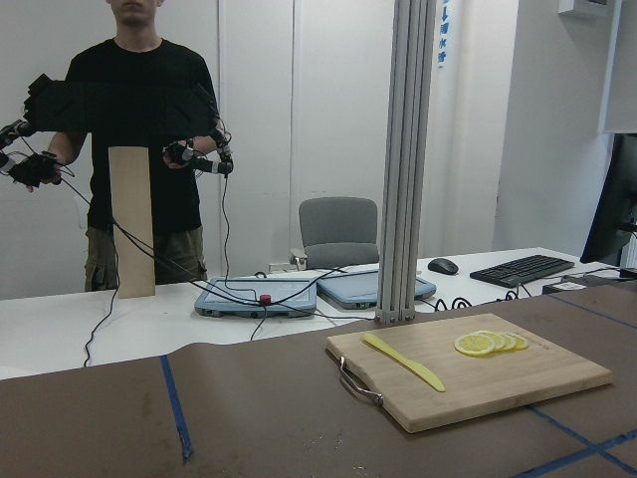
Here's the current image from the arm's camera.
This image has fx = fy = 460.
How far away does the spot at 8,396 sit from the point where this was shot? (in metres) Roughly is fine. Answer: 0.57 m.
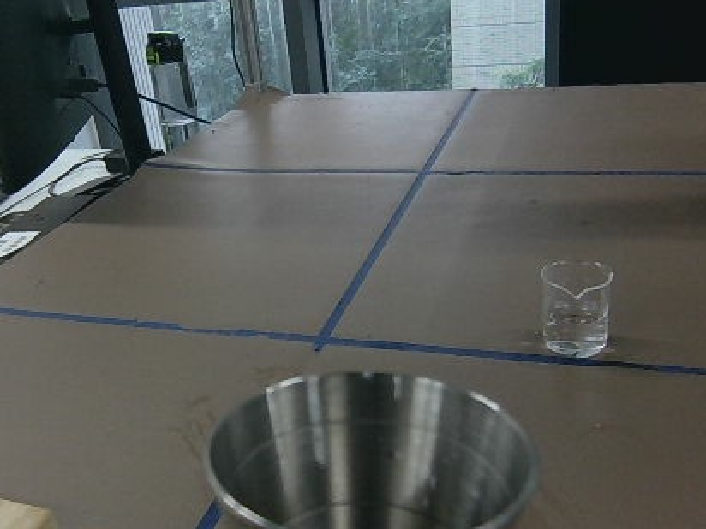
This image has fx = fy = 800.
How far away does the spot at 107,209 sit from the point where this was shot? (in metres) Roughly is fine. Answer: 0.97 m.
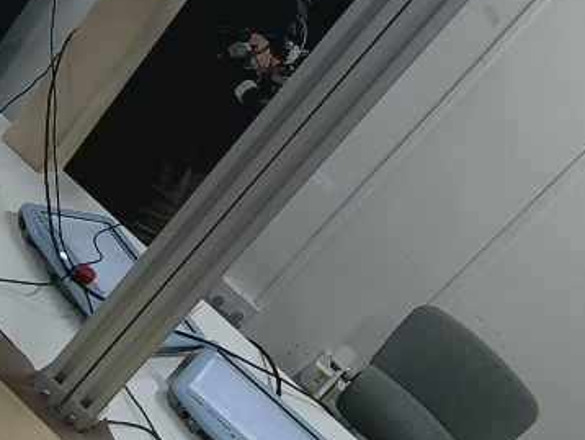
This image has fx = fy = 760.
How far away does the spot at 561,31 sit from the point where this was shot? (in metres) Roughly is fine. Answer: 2.36 m.
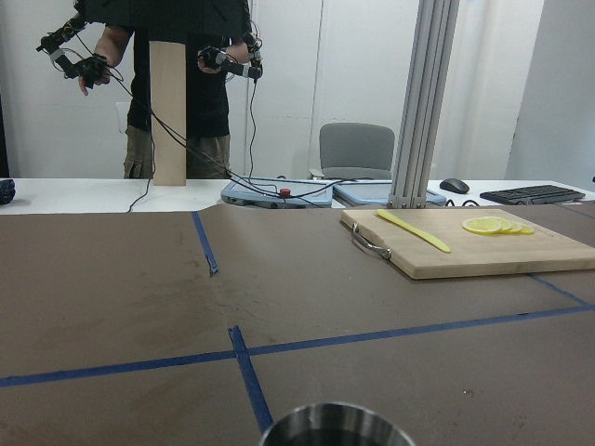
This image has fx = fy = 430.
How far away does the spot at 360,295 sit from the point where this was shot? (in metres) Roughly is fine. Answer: 0.47 m.
